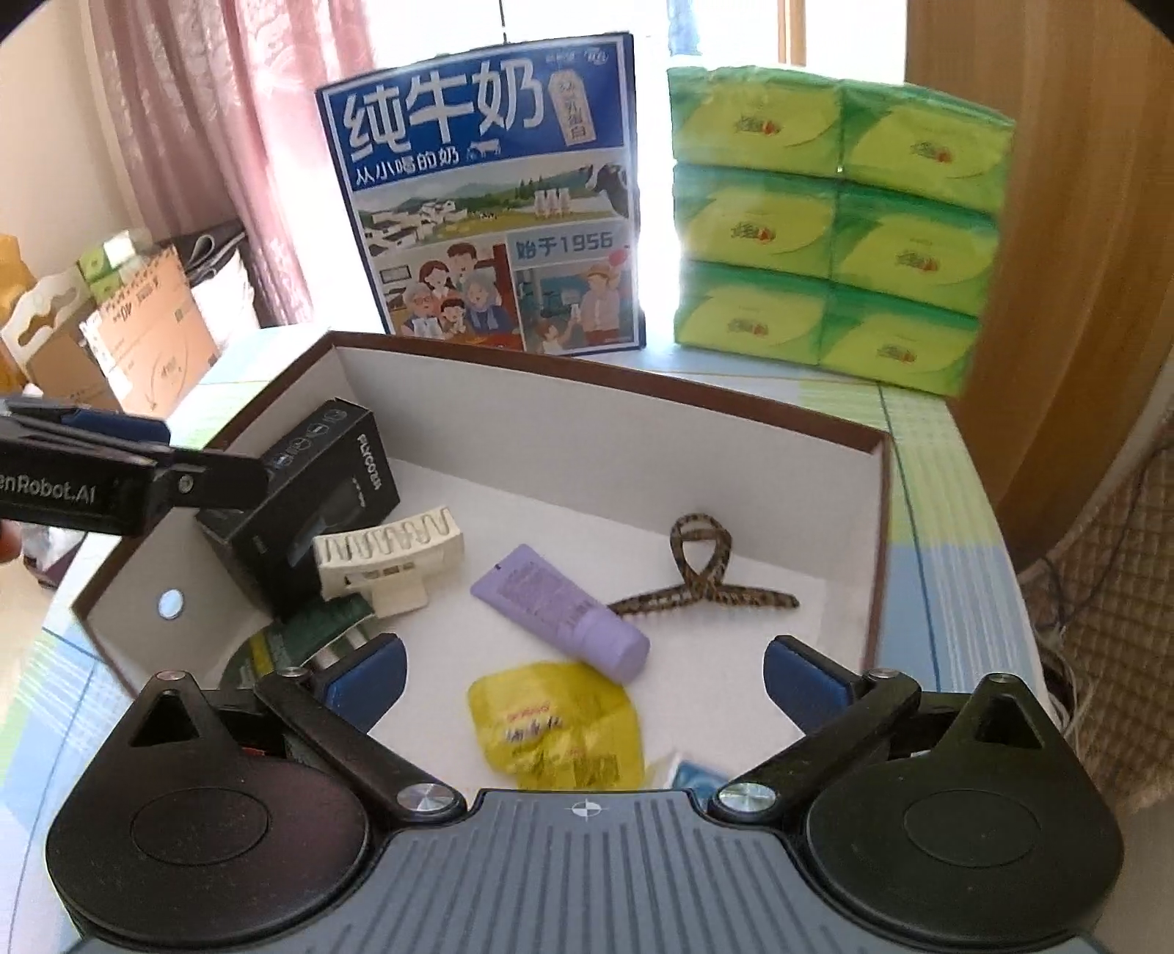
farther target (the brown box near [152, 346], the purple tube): the brown box
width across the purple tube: 0.03 m
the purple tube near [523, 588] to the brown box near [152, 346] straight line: 1.15 m
